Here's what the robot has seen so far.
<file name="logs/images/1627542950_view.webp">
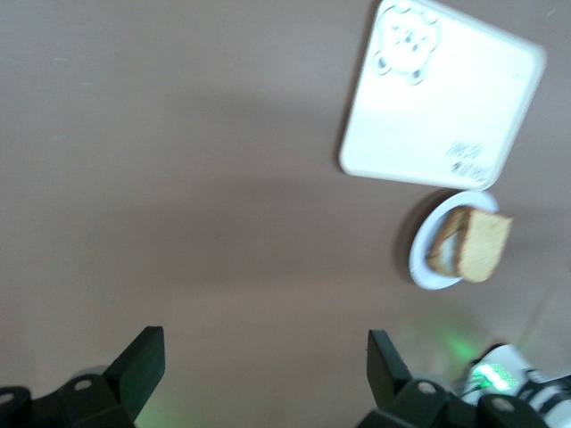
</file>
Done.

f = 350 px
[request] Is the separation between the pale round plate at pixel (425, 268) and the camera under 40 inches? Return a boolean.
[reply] true
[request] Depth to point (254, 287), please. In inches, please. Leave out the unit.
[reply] 23.1
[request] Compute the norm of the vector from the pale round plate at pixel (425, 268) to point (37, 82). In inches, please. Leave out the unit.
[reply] 27.3
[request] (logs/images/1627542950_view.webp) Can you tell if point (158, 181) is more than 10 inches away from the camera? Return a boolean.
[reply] true
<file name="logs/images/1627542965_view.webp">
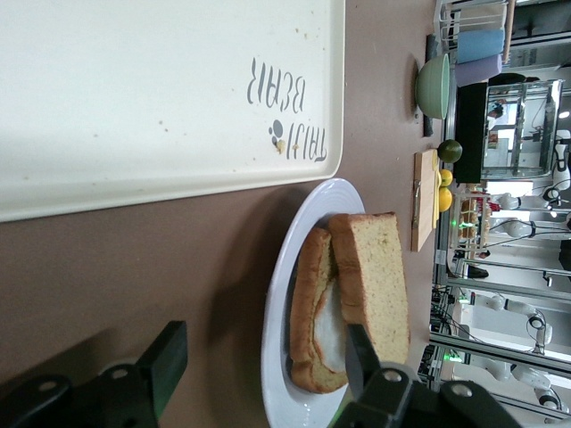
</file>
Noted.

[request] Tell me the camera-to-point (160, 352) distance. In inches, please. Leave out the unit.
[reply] 5.0
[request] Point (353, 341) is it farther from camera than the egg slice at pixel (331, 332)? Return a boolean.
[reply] false
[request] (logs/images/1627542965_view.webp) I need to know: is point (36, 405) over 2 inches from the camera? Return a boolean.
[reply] true
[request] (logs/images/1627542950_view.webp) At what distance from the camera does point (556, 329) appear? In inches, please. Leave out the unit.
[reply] 44.0
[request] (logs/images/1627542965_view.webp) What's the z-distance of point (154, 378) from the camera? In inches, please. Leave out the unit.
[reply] 4.7
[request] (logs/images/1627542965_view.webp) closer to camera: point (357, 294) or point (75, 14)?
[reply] point (75, 14)
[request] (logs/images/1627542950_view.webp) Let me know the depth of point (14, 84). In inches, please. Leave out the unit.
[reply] 14.4
